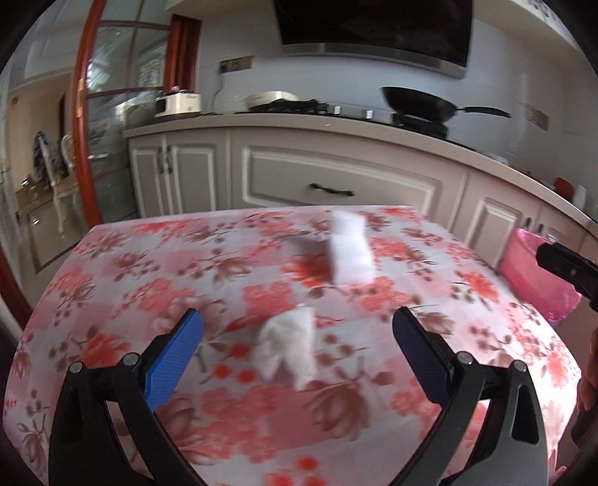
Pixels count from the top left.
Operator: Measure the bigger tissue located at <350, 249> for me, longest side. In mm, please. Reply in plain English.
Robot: In real life, the bigger tissue located at <350, 249> is about 104 millimeters long.
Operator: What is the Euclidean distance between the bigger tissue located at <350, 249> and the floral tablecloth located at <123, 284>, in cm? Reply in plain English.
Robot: Going straight from the bigger tissue located at <350, 249> to the floral tablecloth located at <123, 284> covers 30.8 centimeters.
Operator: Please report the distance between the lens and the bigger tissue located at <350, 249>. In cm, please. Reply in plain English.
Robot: Seen from the camera, the bigger tissue located at <350, 249> lies at a depth of 29.4 centimeters.
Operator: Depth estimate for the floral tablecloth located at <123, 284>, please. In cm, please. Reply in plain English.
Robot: In this image, the depth of the floral tablecloth located at <123, 284> is roughly 23.9 centimeters.
